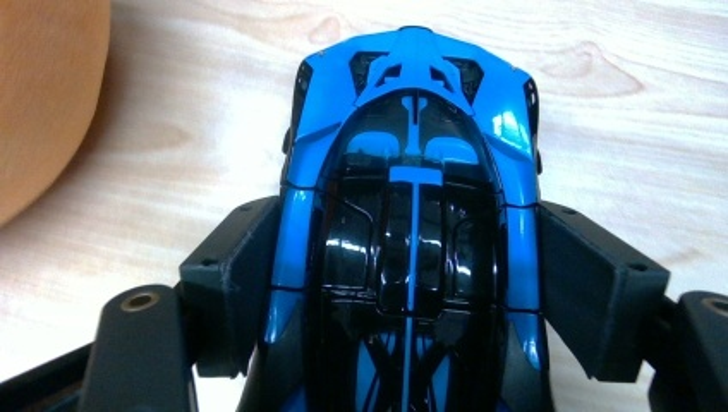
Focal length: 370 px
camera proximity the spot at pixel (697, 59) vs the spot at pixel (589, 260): The spot at pixel (589, 260)
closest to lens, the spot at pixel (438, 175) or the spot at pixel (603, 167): The spot at pixel (438, 175)
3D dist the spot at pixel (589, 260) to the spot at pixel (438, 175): 3.5 centimetres
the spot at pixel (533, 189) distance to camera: 8.4 centimetres
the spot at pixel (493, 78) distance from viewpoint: 9.2 centimetres
